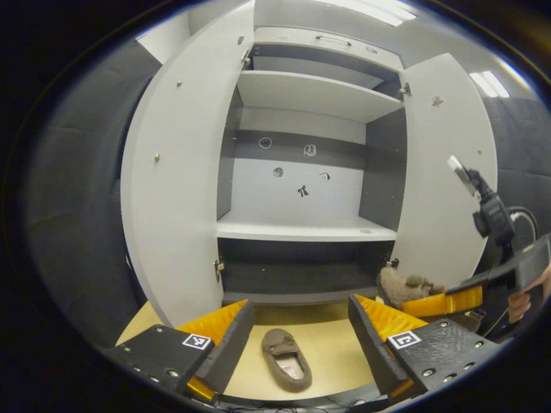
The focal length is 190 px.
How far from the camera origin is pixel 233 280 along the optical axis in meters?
0.56

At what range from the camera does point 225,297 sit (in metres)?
0.47

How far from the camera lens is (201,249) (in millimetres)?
349

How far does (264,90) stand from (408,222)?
717 millimetres

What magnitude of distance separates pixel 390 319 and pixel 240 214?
2.145ft

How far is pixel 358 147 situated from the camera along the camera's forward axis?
75.6cm

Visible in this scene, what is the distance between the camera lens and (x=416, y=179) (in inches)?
17.06

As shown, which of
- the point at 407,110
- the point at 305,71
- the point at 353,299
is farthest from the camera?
the point at 305,71

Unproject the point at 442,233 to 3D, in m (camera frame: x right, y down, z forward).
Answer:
(0.423, 0.078, 0.320)

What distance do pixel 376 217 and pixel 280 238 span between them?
1.392ft

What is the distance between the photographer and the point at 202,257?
1.155ft

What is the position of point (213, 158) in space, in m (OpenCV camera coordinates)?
(-0.145, -0.124, 0.392)

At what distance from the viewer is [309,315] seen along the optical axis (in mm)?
535

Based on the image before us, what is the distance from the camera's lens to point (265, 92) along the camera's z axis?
0.56m

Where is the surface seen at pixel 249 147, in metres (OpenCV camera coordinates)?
(-0.111, -0.276, 0.723)

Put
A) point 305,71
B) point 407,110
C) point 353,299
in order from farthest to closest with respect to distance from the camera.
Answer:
point 305,71 > point 407,110 > point 353,299

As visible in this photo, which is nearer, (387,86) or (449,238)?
(449,238)

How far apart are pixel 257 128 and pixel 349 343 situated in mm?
959

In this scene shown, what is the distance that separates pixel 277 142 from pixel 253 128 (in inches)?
4.97

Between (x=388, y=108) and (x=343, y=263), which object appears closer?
(x=388, y=108)

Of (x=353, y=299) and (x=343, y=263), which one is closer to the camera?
(x=353, y=299)

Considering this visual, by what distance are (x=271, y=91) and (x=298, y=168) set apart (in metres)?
0.38

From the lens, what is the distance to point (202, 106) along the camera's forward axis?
26.1 cm
